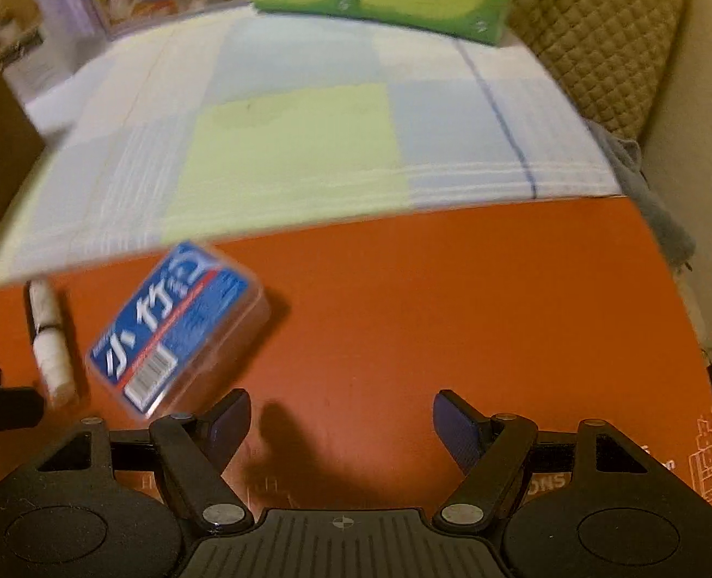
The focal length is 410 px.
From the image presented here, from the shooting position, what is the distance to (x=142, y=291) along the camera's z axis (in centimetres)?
17.5

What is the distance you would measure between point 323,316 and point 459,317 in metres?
0.065

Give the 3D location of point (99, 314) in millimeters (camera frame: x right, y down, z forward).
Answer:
(-150, 14, 205)

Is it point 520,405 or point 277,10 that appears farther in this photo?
point 277,10

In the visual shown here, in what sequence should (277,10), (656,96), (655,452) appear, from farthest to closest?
(656,96), (277,10), (655,452)

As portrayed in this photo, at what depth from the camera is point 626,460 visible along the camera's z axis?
68mm

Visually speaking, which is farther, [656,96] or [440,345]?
[656,96]

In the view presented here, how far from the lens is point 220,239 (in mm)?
222

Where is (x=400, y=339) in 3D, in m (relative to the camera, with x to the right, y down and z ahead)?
(0.021, 0.023, 0.187)

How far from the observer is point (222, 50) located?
1.092 feet

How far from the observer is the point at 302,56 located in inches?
12.23

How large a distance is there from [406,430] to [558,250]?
0.127 m

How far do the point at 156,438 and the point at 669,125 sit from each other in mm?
894

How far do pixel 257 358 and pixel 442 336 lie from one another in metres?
0.088

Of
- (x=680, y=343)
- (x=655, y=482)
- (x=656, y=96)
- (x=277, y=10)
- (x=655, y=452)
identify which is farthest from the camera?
(x=656, y=96)

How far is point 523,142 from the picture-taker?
244 mm

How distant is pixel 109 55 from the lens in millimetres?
375

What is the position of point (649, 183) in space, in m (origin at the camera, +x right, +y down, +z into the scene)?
(0.621, -0.227, 0.677)

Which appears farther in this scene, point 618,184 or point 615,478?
point 618,184

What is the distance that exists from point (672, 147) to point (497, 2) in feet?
1.953

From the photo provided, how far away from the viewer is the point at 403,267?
0.205 meters

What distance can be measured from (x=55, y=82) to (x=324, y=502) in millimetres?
549

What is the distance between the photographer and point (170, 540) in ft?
0.154
